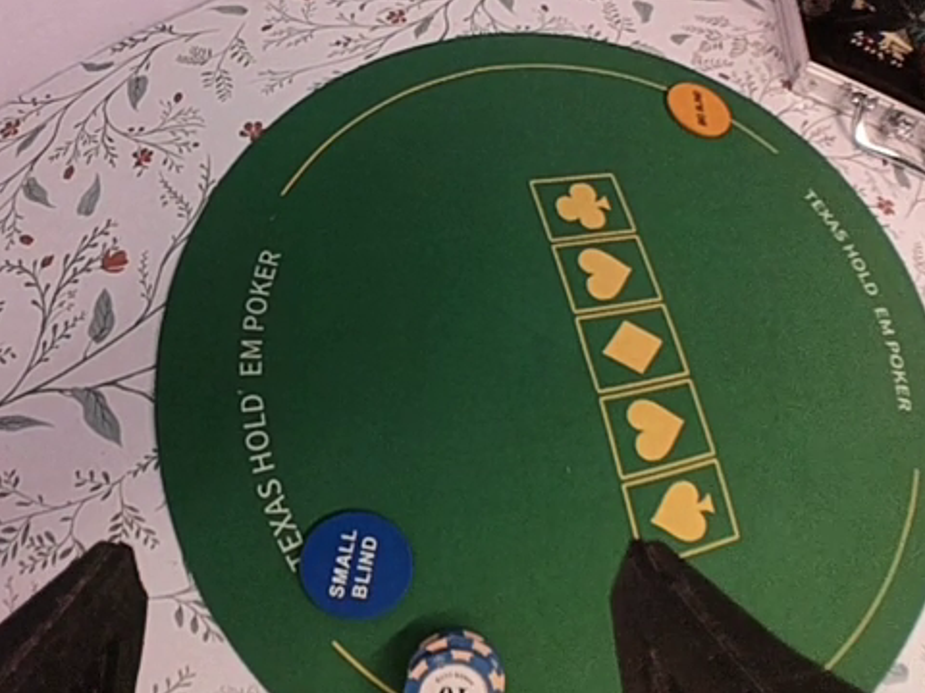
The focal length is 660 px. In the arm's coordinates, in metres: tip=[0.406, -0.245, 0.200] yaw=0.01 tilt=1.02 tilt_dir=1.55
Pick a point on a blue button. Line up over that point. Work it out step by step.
Blue button: pixel (353, 557)
Where the gripper would land: (361, 610)
Error right in the picture ≈ -0.004 m
Error up in the picture ≈ 0.023 m
Picture right, in the arm's axes = (cos(yaw), sin(yaw)) = (cos(0.01), sin(0.01)) = (1.000, 0.010)
Picture up, in the arm's axes = (-sin(yaw), cos(yaw)) = (-0.010, 1.000)
Move = error right · picture right + error up · picture up = -0.004 · (1.000, 0.010) + 0.023 · (-0.010, 1.000) = (-0.004, 0.023) m
Target = tip + move = (0.406, -0.245) + (-0.004, 0.023) = (0.402, -0.222) m
Length of the move = √((-0.004)² + 0.023²) = 0.023 m
Lined up before moving (within 0.02 m)? 0.023 ≥ 0.02, so no
